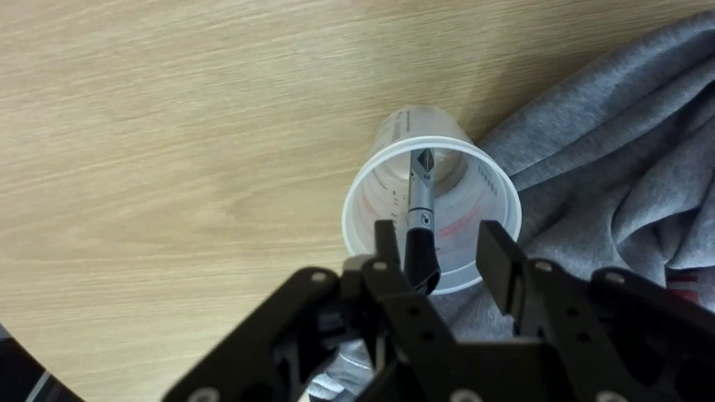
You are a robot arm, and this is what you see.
How far would I have to move to get from the spot at [586, 384] to the spot at [19, 273] in a straight line? (in millimeters) Format: JSON
Answer: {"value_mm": 477}
How far would I have to move to get from the spot at [403, 308] to the spot at [90, 189] in a straight line? (in millimeters) Format: JSON
Answer: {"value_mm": 341}
How far would I have to move to get from the spot at [518, 115] to the spot at [387, 69] in a straight line? (in millimeters) Format: JSON
Answer: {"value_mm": 93}
